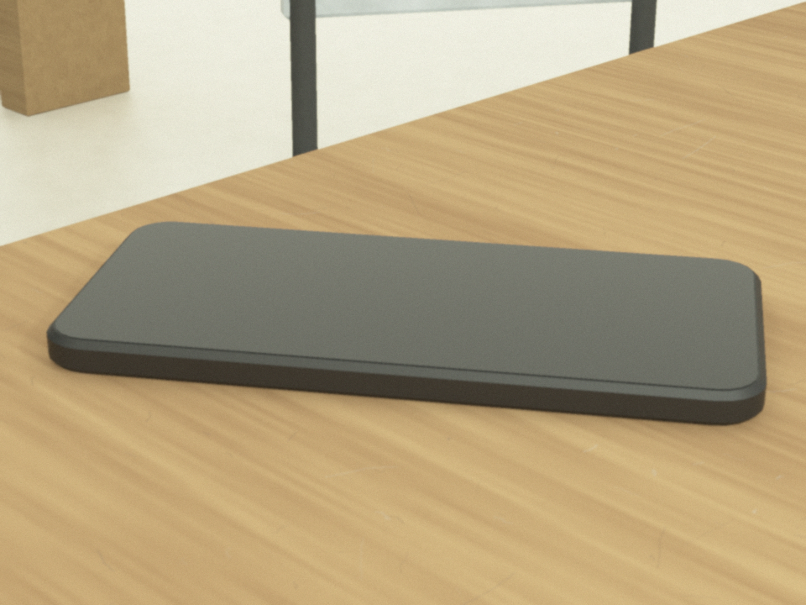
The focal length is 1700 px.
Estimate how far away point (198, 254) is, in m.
0.412
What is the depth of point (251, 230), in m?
0.427
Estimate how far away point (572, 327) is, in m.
0.374
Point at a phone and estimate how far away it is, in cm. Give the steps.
Position in the image: (425, 322)
Endpoints: (80, 291), (764, 346)
Size in pixels = sqrt((764 - 80)**2 + (346 - 291)**2) = 686 px
Actual size ~ 15.4 cm
Distance from the camera = focal length * actual size / size in pixels = 1700 * 15.4 / 686 = 38.2 cm
